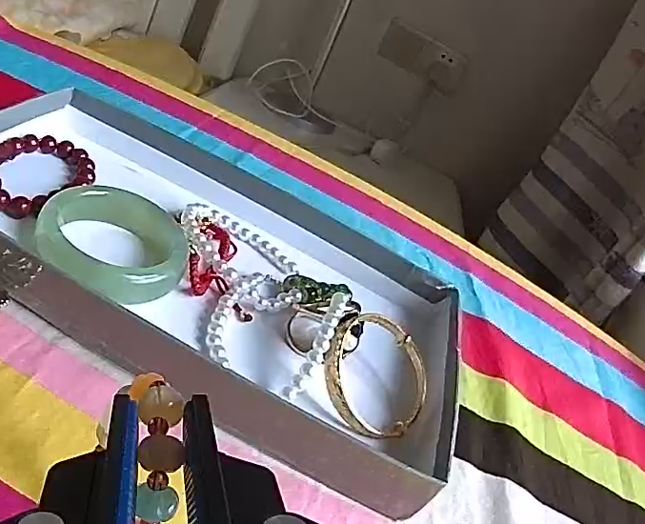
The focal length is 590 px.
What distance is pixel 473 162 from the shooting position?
1221 millimetres

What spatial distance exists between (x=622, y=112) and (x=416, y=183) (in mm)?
424

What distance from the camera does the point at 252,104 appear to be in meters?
1.054

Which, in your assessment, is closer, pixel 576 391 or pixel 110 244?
pixel 110 244

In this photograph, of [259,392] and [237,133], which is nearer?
[259,392]

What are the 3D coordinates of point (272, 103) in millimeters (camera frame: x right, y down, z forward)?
(-88, -302, 1097)

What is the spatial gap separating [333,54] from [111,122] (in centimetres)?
87.8

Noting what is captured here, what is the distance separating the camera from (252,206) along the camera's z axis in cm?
37.5

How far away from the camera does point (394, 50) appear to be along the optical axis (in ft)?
3.761

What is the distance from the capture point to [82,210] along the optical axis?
11.39 inches

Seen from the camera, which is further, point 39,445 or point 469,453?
point 469,453

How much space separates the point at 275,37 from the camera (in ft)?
3.814

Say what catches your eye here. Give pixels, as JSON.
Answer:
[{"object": "multicoloured bead necklace", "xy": [155, 453]}]

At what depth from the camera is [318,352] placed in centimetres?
26.7

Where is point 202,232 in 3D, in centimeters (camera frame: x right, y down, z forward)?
(-6.4, -1.6, 31.2)

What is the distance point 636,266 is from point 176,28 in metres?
0.983

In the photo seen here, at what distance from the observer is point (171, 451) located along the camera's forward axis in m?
0.114

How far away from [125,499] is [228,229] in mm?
280
